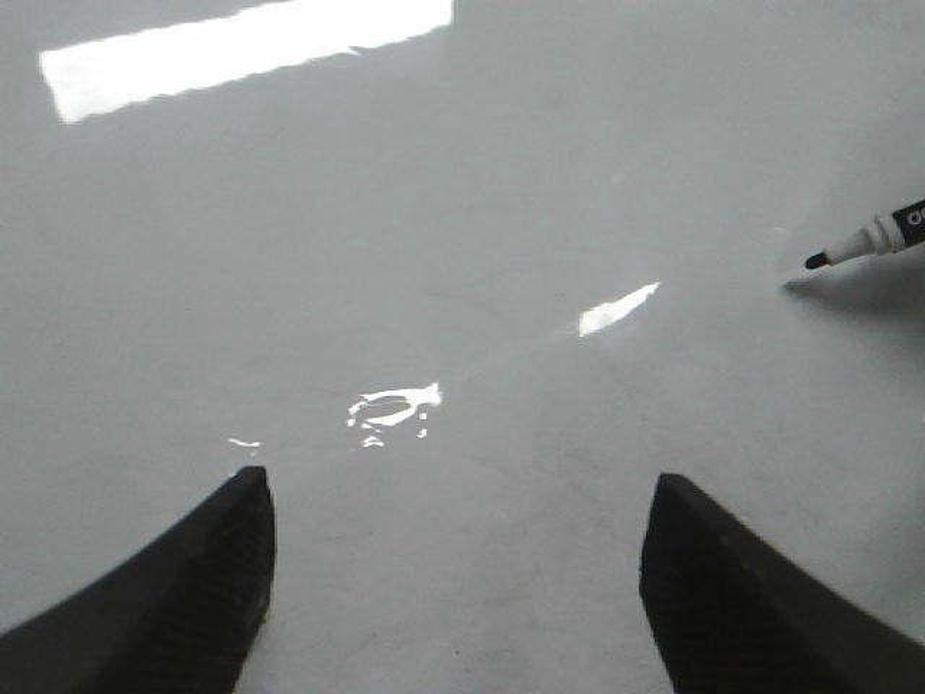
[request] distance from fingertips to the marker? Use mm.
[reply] 214 millimeters
